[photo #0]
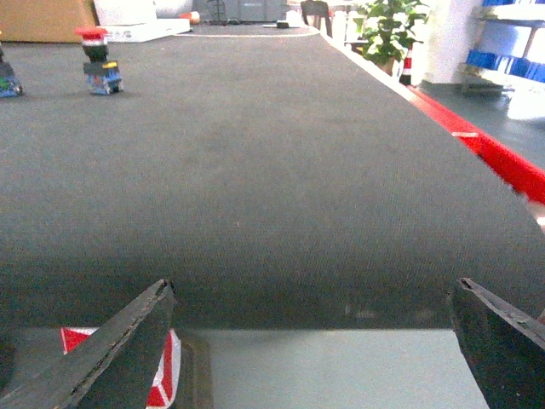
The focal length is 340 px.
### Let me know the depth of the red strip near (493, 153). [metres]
0.320

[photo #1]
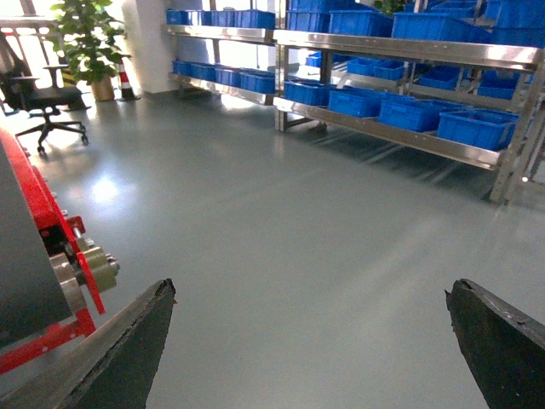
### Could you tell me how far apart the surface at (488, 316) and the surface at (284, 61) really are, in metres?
3.278

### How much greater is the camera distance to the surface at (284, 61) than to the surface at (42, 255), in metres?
2.598

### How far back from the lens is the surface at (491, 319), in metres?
0.081

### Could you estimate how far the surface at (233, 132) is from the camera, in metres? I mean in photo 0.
0.336

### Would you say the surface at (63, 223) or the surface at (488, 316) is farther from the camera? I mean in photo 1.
surface at (63, 223)

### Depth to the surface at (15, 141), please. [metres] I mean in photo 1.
0.830

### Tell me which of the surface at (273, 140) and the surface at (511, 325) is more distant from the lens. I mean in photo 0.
surface at (273, 140)

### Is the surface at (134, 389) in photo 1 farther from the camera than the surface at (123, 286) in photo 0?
nope

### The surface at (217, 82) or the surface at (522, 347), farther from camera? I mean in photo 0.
surface at (217, 82)

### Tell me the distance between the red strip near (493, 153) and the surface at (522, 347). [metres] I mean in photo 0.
0.301

